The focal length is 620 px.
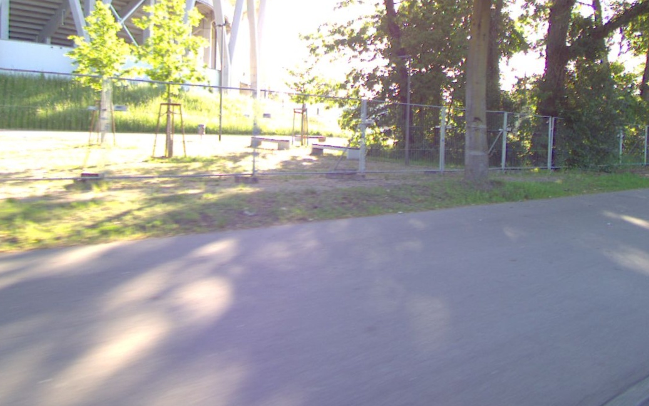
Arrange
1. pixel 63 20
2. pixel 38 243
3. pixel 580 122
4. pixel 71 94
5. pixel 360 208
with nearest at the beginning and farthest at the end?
pixel 38 243 → pixel 360 208 → pixel 580 122 → pixel 71 94 → pixel 63 20

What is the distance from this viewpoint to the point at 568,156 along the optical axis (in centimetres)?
2475

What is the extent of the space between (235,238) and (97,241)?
1.56 meters

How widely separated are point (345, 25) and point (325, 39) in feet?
8.47

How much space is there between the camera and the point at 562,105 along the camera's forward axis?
23.9m

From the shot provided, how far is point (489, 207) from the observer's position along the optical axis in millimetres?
11582

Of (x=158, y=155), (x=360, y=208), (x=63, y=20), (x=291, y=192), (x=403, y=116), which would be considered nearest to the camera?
(x=360, y=208)

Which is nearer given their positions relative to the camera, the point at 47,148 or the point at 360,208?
the point at 360,208

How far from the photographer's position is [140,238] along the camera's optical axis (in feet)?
22.3

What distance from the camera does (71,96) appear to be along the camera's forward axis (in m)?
44.9

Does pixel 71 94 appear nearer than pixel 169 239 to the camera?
No

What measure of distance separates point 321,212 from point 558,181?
1007 centimetres

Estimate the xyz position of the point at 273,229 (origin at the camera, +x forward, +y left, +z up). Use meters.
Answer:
(7.91, 0.65, -0.32)

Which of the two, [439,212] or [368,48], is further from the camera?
[368,48]

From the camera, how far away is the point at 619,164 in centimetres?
2585

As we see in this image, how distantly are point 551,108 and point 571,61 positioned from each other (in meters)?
2.26

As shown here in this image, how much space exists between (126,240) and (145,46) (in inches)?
529

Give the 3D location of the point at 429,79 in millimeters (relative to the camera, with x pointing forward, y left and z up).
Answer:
(28784, -4807, 5467)

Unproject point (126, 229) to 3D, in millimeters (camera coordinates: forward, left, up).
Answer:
(7183, 2335, -305)

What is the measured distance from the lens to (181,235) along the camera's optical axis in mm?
7111

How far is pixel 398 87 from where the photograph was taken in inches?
1131

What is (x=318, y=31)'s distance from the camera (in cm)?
2975

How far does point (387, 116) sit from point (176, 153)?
1090cm
